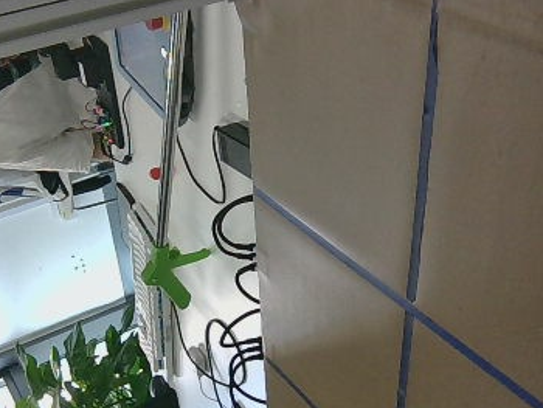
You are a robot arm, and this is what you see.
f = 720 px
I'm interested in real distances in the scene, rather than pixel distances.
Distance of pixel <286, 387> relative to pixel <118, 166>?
The segment joining pixel <118, 166> and pixel <286, 387> has a length of 69.5 centimeters.
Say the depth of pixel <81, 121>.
Looking through the camera, pixel <81, 121> is about 161.7 centimeters away.
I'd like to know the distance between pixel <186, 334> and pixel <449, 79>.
A string stretched from pixel <186, 334> to pixel <449, 79> would measure 100.1 centimeters.
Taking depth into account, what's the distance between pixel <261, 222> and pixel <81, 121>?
From pixel <261, 222> to pixel <81, 121> it is 96.6 centimeters.
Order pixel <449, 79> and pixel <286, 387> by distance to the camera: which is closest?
Depth-wise, of pixel <449, 79> and pixel <286, 387>, the nearer is pixel <449, 79>.
